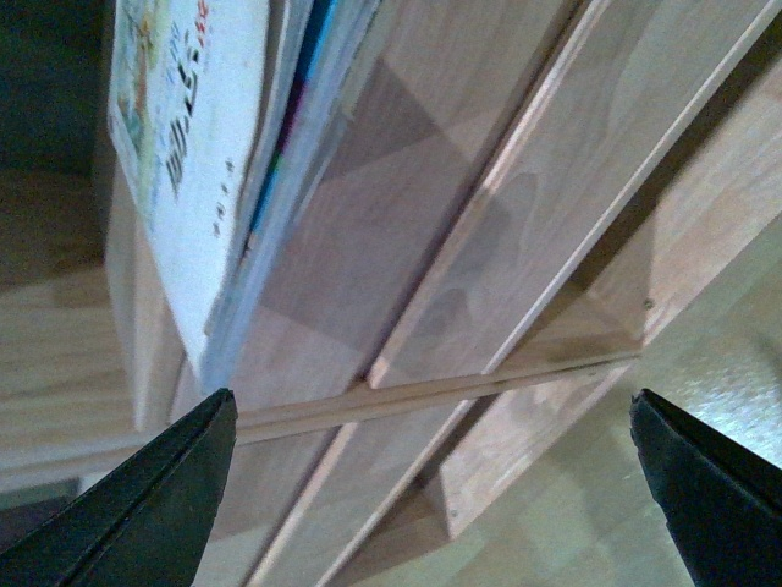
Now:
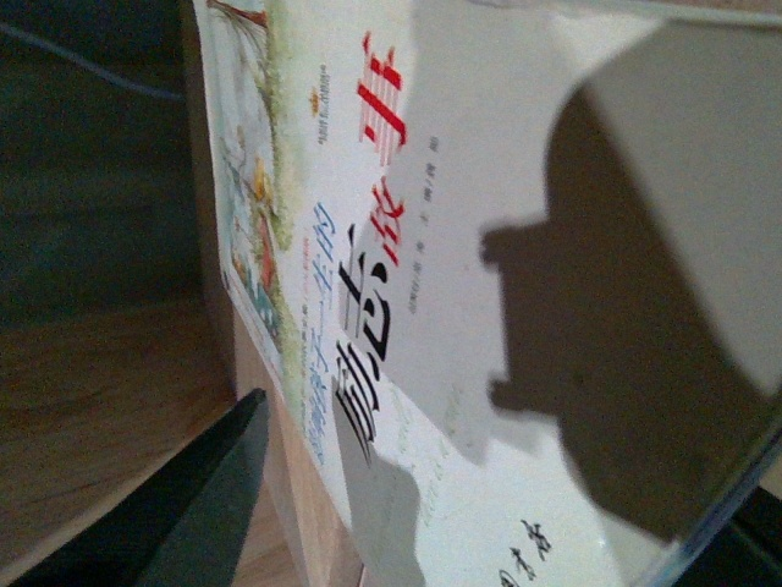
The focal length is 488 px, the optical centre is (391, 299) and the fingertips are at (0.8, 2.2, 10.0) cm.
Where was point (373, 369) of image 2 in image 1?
[186, 127]
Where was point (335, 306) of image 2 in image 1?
[174, 94]
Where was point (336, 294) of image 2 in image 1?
[175, 85]
